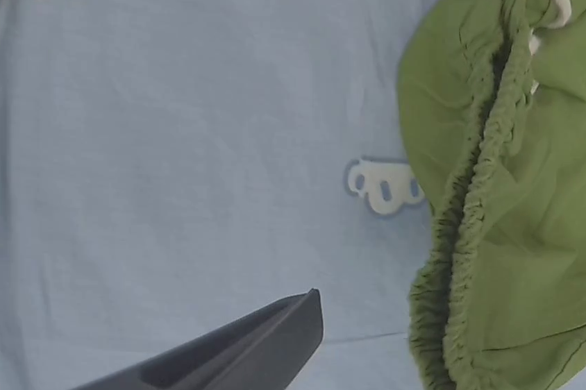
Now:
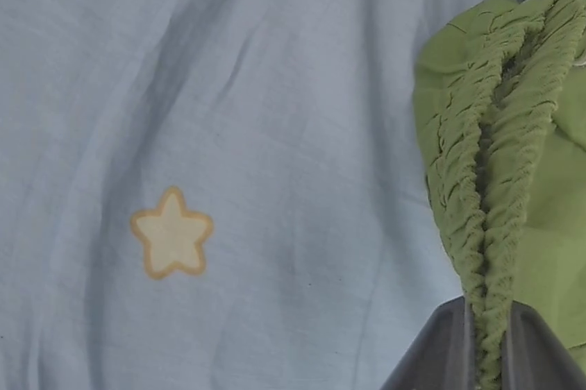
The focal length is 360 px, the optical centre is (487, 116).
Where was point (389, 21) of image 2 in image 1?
[160, 165]
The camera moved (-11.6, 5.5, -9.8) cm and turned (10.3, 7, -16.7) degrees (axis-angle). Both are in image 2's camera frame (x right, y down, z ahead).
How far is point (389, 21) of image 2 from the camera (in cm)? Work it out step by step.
Same point in image 1: (160, 165)
Lens distortion: too large to triangulate
Estimated depth ≈ 21.1 cm
